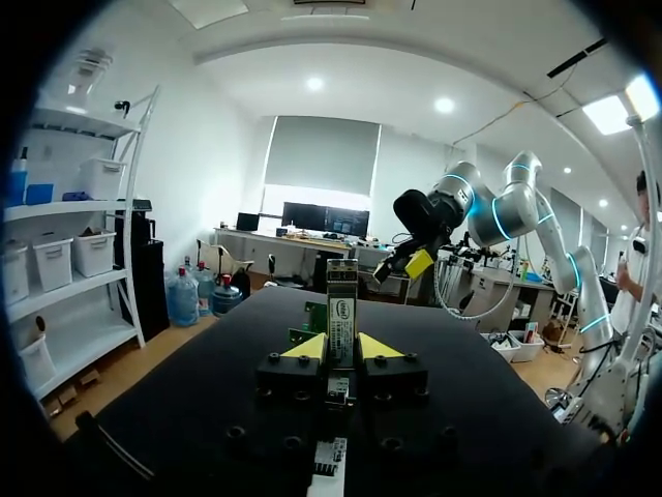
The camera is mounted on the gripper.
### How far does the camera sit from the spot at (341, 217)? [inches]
112.0

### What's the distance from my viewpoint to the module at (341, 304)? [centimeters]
10.8

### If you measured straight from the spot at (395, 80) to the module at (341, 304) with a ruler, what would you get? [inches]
95.1

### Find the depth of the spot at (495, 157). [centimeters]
248.0

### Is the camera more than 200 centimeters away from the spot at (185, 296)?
nope

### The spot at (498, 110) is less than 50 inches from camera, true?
nope

